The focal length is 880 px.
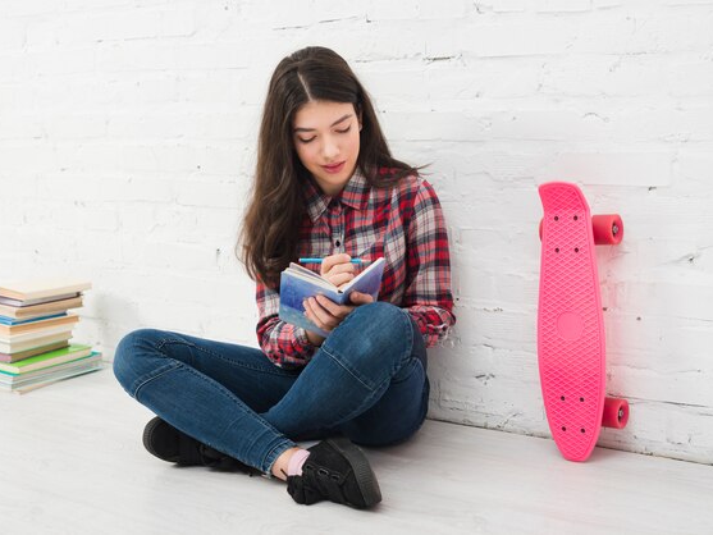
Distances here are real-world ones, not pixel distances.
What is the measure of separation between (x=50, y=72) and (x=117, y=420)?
1.22 metres

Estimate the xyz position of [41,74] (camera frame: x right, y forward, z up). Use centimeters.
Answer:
(-103, 289, 63)

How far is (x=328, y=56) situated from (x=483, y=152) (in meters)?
0.44

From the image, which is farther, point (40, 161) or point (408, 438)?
point (40, 161)

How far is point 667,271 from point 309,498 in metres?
0.92

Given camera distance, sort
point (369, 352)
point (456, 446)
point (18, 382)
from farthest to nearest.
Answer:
1. point (18, 382)
2. point (456, 446)
3. point (369, 352)

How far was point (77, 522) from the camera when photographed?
1700 mm

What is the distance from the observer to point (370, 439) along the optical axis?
80.8 inches

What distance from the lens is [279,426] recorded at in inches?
75.6

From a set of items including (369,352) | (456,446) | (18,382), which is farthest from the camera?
(18,382)

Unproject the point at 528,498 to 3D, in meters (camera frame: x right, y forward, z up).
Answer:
(0.34, 1.77, -0.46)

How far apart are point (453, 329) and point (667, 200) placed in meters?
0.62

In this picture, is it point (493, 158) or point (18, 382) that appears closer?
point (493, 158)

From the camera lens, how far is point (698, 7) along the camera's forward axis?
1.84m

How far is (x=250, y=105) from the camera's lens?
2.49m

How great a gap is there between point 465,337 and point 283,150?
66cm

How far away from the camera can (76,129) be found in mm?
2848

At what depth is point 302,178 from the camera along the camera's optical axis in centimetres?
214

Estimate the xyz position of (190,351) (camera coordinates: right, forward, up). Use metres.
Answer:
(-0.39, 2.05, -0.19)

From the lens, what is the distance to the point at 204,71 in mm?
2556

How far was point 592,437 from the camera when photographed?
1.94 m

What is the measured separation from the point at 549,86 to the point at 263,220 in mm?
736

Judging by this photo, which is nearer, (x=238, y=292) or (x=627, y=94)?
(x=627, y=94)
